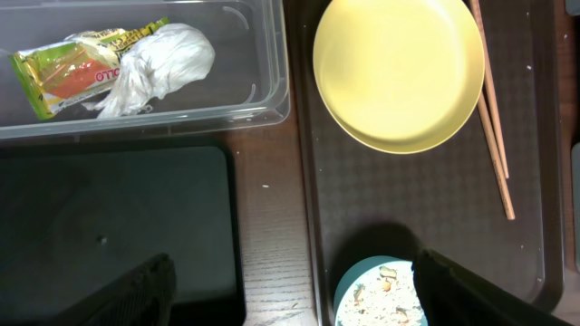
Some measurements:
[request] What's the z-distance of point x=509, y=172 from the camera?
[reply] Close to 34.0cm.
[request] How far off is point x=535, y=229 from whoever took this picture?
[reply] Somewhere near 34.8cm.
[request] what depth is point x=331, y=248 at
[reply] Looks like 31.4cm.
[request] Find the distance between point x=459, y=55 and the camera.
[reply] It's roughly 31.5cm from the lens.
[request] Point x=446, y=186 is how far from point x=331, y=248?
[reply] The distance is about 14.8cm.
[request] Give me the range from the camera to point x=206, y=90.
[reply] 28.8cm from the camera.
